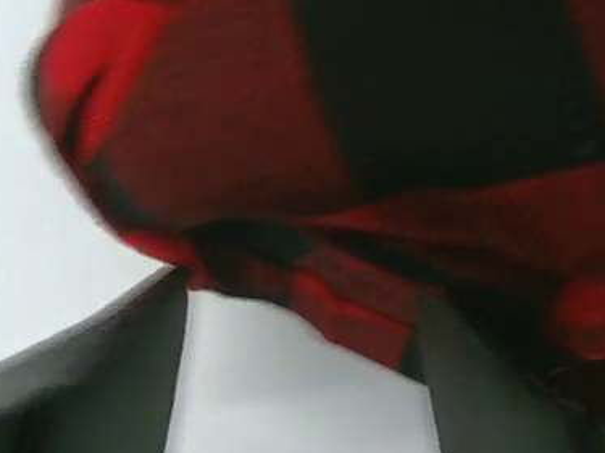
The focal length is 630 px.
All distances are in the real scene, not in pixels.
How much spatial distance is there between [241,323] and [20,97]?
0.093 m

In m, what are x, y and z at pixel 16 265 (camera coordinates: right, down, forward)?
(-0.089, 0.012, 0.198)

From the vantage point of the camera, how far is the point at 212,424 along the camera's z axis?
201 millimetres

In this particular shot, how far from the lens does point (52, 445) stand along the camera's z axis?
0.238ft

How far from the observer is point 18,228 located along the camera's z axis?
0.195 m

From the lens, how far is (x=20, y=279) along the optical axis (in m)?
0.199

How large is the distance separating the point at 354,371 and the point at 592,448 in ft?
0.435

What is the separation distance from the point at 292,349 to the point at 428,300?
0.065m

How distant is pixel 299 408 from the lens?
195 mm

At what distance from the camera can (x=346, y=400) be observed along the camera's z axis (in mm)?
192

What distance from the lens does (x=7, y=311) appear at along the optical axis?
202 mm

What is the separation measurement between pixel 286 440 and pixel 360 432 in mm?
23

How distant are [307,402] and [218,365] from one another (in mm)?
29

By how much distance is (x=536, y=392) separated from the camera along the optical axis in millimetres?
78

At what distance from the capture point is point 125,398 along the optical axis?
100mm

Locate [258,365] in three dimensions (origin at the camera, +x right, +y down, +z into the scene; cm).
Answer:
(-1.3, 4.1, 19.3)

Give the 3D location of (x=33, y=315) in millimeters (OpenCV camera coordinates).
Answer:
(-85, 27, 201)

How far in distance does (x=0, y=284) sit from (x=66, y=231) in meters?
0.030
